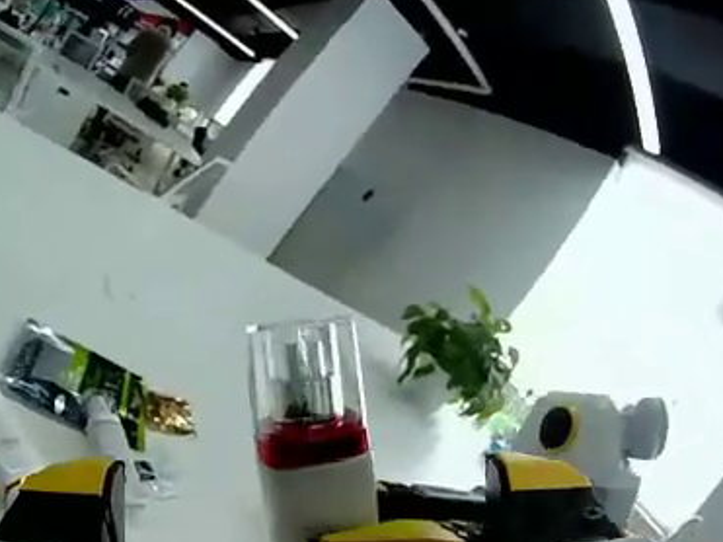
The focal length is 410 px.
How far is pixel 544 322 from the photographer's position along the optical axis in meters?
2.46

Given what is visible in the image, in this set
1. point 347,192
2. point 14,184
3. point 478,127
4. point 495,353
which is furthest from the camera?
point 347,192

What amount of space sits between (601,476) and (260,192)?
303.8cm

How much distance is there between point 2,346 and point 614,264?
2.84 m

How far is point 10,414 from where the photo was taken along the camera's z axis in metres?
0.22

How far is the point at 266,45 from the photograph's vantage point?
15.589 feet

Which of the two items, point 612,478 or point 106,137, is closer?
point 612,478

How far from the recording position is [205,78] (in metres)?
4.57

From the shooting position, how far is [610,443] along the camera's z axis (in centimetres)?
16.2

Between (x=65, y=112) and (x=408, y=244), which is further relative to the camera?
(x=408, y=244)

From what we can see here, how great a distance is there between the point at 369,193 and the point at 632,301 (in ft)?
8.00

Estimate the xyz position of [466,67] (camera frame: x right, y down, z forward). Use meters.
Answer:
(0.946, -1.724, 3.156)

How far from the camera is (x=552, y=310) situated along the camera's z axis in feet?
8.09

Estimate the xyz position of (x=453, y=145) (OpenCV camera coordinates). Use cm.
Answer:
(82.2, -109.1, 345.0)

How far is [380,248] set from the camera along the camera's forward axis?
11.220 ft

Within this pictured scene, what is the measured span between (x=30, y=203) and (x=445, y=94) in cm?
391.6

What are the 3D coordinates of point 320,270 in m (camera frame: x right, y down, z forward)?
(-0.366, -0.009, 3.692)

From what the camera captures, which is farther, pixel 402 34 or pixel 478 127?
pixel 478 127

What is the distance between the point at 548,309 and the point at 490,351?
1.67 metres

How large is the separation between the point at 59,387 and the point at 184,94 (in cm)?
483.0

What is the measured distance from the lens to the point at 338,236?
3740 mm

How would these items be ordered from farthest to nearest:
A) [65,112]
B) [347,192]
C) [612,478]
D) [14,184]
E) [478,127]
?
1. [347,192]
2. [478,127]
3. [65,112]
4. [14,184]
5. [612,478]

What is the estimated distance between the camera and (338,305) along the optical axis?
156.2 centimetres
